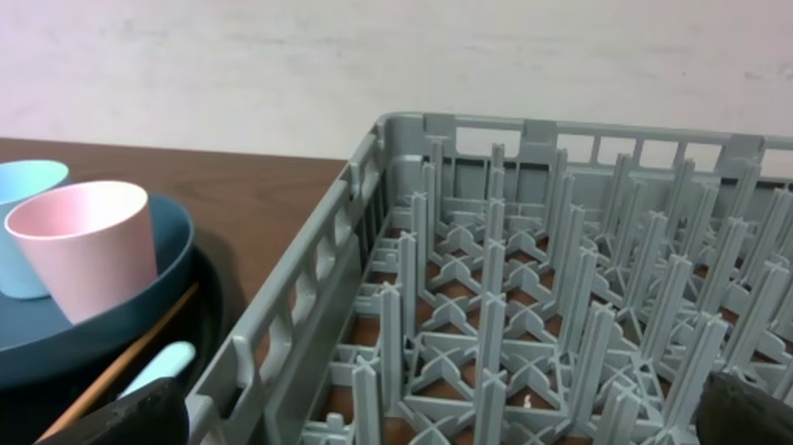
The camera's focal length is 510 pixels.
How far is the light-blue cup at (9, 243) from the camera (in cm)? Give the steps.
Physical size ≈ 9.7 cm
Edge pixels: (9, 163), (9, 296)
Size in pixels = 296 − 163 = 133 px
Distance from the camera = focal length × physical size / size in pixels = 510 × 9.7 / 133 = 37.2 cm
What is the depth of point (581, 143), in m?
0.52
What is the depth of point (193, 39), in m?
0.56
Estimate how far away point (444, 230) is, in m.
0.44
